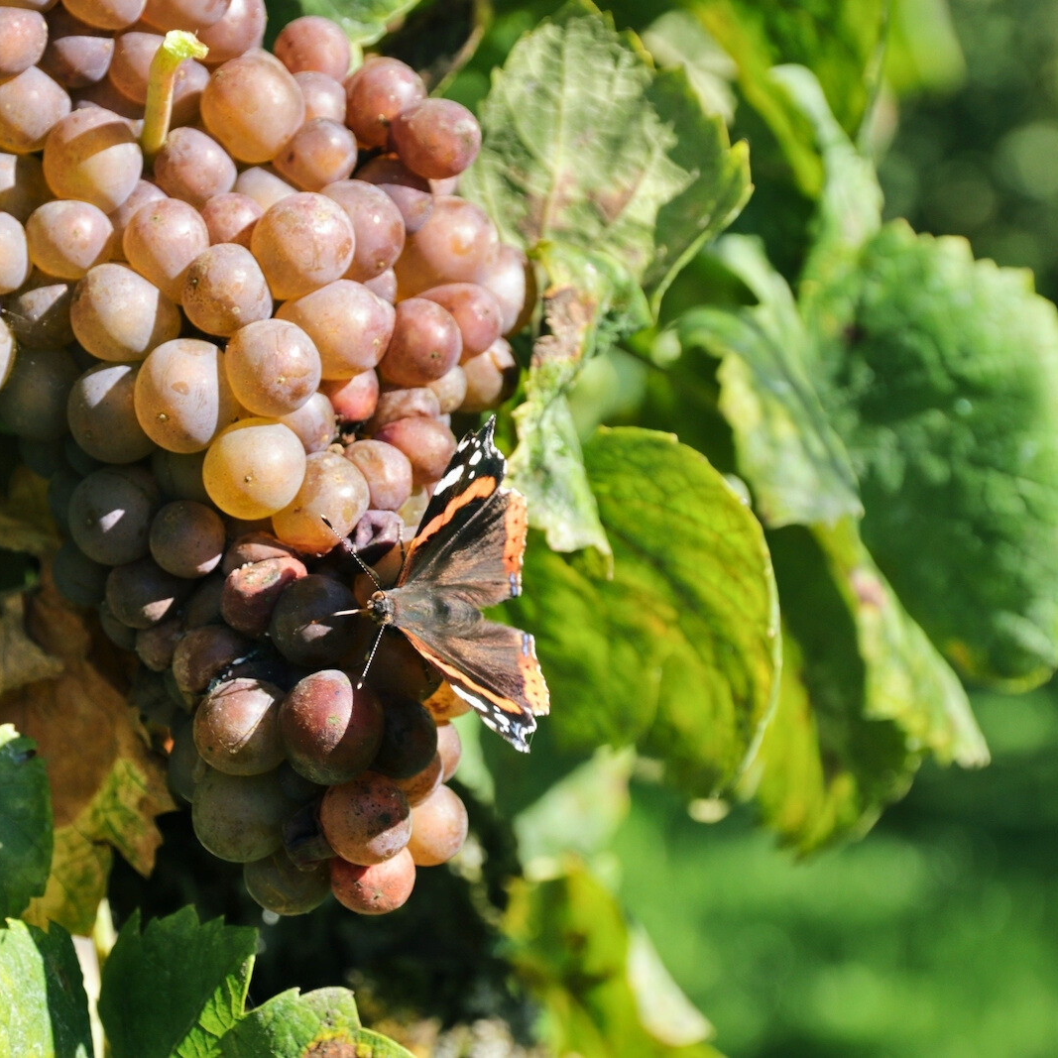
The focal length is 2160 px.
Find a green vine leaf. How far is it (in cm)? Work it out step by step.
Location: (964, 447)
Endpoints: (900, 222), (1030, 682)
Span in pixels = √((1030 - 900)² + (682 - 222)²) = 478 px
True span ≈ 9.6 cm
Distance = focal length · true span / span in pixels = 2160 · 9.6 / 478 = 43.4 cm
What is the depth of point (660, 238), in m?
0.388
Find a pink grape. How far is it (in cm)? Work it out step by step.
Location: (343, 325)
Endpoints: (294, 298), (386, 351)
Span in pixels = √((386 - 294)² + (351 - 298)²) = 106 px
True span ≈ 1.6 cm
Distance = focal length · true span / span in pixels = 2160 · 1.6 / 106 = 32.6 cm
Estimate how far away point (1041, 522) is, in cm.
42.4
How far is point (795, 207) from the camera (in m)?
0.447
